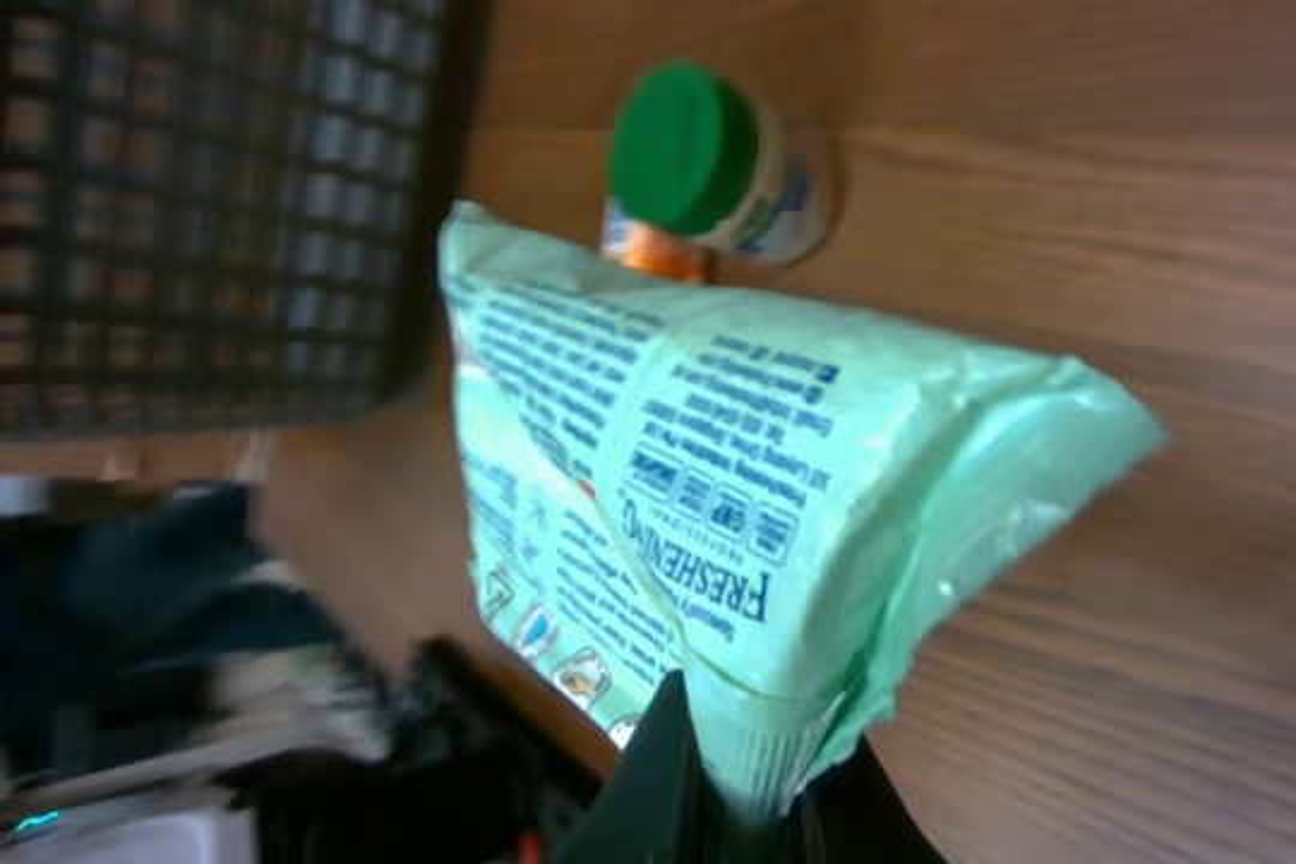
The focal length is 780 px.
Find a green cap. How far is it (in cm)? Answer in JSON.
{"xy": [685, 133], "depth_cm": 29.8}
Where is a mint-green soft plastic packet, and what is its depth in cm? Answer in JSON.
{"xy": [771, 466], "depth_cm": 7.3}
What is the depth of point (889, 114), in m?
0.338
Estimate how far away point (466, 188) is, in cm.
56.0
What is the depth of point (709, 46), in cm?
41.0
